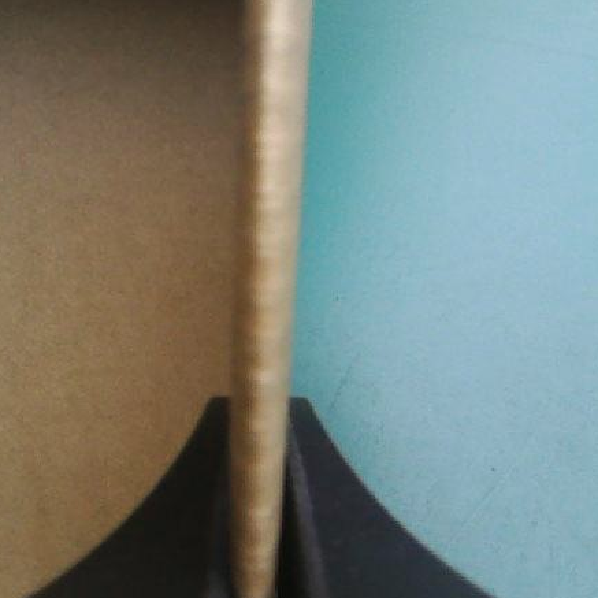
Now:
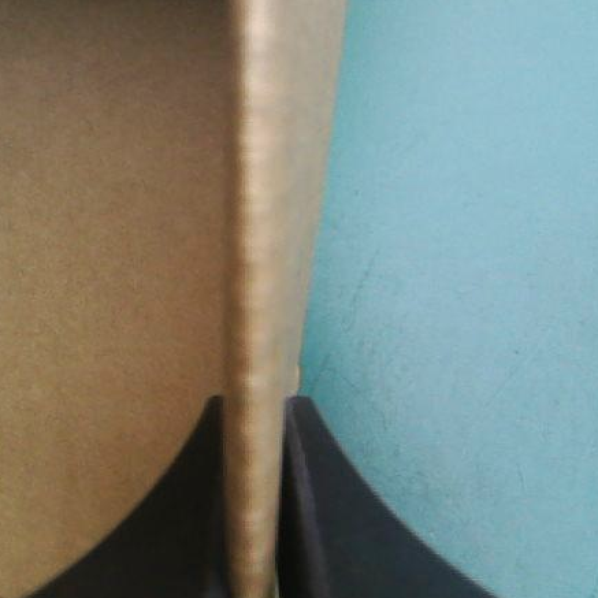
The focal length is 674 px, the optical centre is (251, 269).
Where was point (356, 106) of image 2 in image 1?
[339, 214]
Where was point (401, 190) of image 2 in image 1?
[381, 299]
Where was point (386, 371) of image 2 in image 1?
hidden
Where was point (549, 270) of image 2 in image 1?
[526, 385]
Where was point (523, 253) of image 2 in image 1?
[500, 367]
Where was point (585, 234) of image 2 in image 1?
[562, 350]
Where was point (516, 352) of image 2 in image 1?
[492, 469]
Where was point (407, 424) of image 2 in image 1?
hidden
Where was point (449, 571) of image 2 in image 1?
on the gripper
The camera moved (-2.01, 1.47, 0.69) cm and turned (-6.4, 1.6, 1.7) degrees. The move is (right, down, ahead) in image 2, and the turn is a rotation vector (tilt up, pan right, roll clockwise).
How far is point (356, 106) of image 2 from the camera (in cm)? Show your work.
In image 1: (339, 214)
Lens distortion: small
Without the rotation = (339, 214) rotated by (6.4, -1.6, -1.7) degrees = (318, 135)
Disparity in x = 318 − 356 = -38 px
Pixels from centre = 318 − 251 = 67 px
Depth = (focal length × move right − pixels from centre × move ahead) ÷ disparity = (674 × (-2.01) − 67 × 0.69) ÷ (-38) = (-1354.74 − 46.23) ÷ (-38) = -1400.97 ÷ (-38) = 36.9 cm
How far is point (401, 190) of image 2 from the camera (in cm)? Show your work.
In image 1: (381, 299)
Lens distortion: small
Without the rotation = (381, 299) rotated by (6.4, -1.6, -1.7) degrees = (361, 220)
Disparity in x = 361 − 401 = -40 px
Pixels from centre = 361 − 251 = 110 px
Depth = (focal length × move right − pixels from centre × move ahead) ÷ disparity = (674 × (-2.01) − 110 × 0.69) ÷ (-40) = (-1354.74 − 75.9) ÷ (-40) = -1430.64 ÷ (-40) = 35.8 cm
